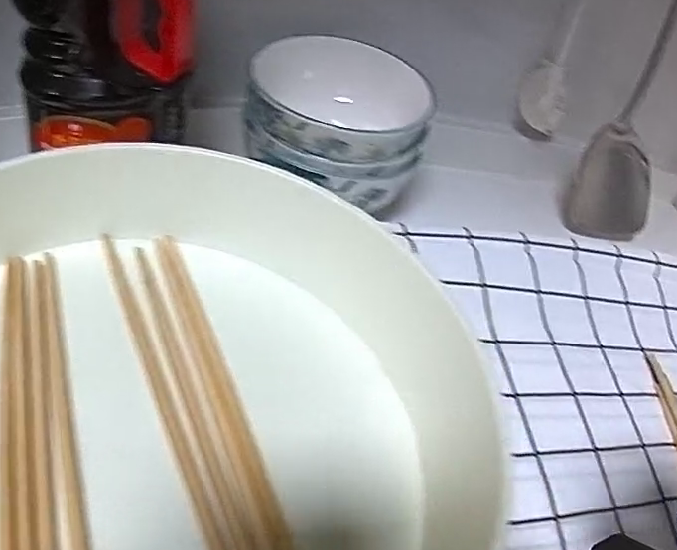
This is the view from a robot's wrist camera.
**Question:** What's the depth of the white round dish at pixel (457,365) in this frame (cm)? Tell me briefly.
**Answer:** Looks like 25.7cm.

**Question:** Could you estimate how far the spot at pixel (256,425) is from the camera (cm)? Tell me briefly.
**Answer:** 25.9cm from the camera.

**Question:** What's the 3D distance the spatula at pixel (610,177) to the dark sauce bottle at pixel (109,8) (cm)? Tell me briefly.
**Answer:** Straight line: 38.4cm.

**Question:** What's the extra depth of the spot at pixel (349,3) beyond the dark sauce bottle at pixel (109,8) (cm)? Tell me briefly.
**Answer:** Estimated 13.8cm.

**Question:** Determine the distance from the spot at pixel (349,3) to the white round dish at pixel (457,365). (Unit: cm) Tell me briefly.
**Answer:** Estimated: 27.9cm.

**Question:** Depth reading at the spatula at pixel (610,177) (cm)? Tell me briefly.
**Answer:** Depth: 46.1cm.

